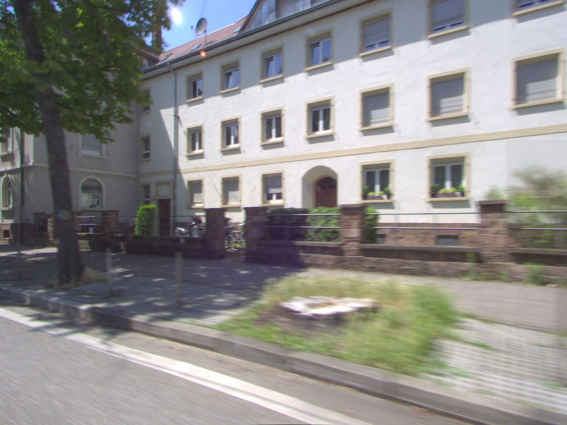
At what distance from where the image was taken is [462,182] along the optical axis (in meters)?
12.9

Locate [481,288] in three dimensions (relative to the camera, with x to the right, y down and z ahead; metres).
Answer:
(3.69, 1.36, 6.40)

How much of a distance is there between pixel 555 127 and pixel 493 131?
1.75 meters

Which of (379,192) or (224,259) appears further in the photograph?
(379,192)

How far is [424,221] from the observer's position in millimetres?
13353

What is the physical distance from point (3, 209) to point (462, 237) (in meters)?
24.0

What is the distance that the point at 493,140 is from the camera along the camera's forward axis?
39.7ft

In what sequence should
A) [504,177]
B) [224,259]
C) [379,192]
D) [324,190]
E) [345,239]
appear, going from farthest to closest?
[324,190], [379,192], [504,177], [224,259], [345,239]

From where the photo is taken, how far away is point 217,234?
36.7 feet

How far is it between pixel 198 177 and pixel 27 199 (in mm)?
8859

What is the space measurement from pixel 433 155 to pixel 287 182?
6624 millimetres

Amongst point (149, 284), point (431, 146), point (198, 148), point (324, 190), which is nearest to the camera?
point (149, 284)

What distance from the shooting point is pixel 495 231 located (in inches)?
274

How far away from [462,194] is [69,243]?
485 inches

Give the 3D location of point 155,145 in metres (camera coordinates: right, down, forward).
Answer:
(-8.11, -4.09, 22.33)

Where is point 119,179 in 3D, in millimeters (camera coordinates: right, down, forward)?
(-10224, -1960, 22009)

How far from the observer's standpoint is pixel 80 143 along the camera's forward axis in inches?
789

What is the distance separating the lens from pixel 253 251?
1025cm

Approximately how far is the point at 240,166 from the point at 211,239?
25.7ft

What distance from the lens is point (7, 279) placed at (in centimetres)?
838

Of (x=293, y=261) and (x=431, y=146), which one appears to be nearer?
(x=293, y=261)

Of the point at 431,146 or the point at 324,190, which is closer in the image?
the point at 431,146

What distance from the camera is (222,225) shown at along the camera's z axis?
1132 centimetres
